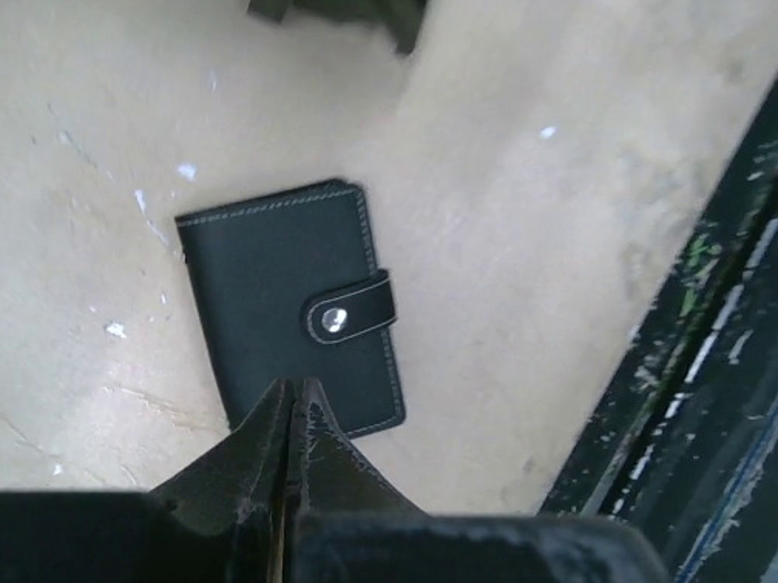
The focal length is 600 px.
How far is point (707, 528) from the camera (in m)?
0.325
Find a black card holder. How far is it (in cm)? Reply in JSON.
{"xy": [289, 284], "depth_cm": 24.0}
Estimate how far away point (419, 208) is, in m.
0.269
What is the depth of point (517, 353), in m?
0.291
